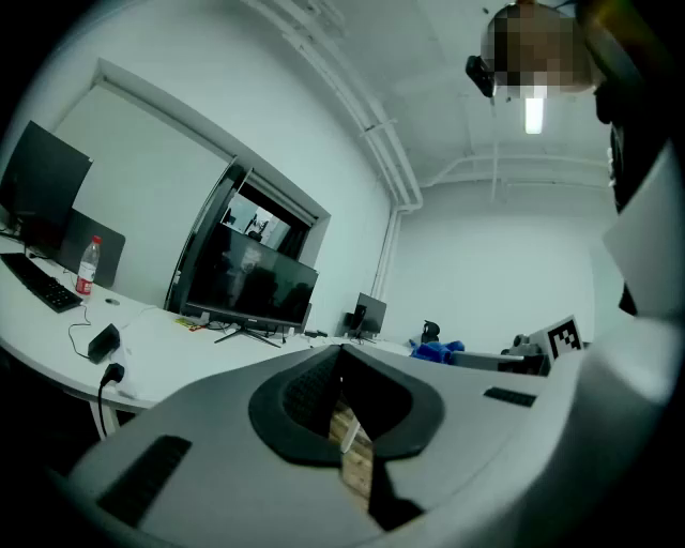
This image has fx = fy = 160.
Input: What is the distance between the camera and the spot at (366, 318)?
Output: roughly 157 centimetres
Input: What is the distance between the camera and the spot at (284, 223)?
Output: roughly 140 centimetres
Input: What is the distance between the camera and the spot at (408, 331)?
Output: roughly 200 centimetres
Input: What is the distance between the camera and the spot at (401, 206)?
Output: roughly 228 centimetres
